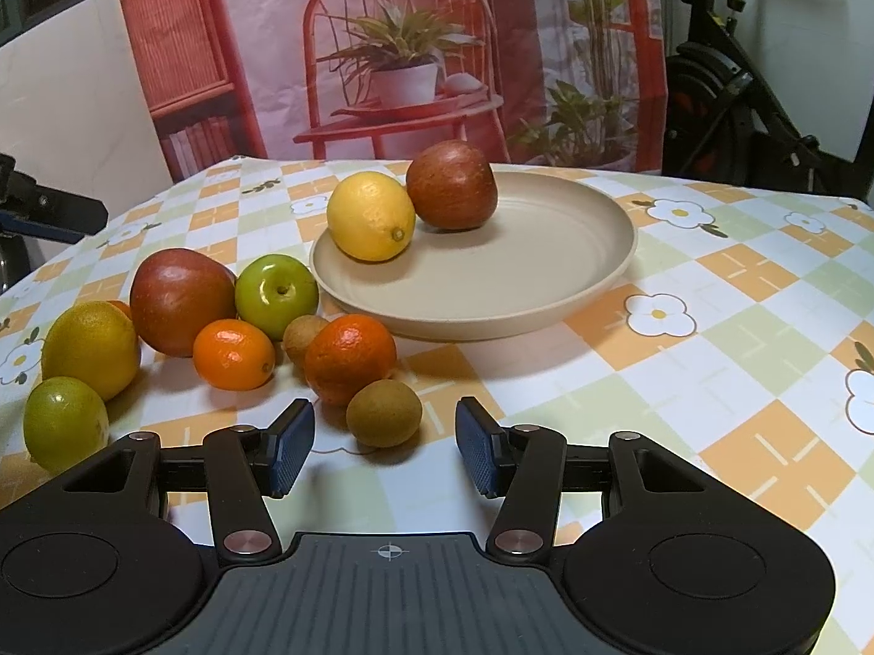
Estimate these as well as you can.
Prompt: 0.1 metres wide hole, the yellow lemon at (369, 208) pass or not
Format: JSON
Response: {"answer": true}

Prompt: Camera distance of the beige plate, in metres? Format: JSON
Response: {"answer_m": 0.276}

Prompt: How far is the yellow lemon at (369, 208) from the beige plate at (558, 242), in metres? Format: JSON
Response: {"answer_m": 0.120}

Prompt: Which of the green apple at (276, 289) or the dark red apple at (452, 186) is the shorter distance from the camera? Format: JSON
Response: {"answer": "green apple"}

